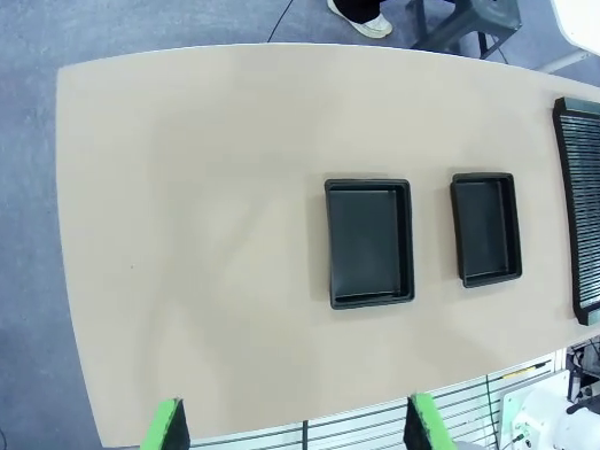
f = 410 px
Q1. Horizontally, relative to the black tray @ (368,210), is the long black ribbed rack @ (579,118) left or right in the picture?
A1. right

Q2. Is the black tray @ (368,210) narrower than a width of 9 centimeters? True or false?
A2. false

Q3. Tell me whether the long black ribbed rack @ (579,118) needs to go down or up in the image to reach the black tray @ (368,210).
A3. down

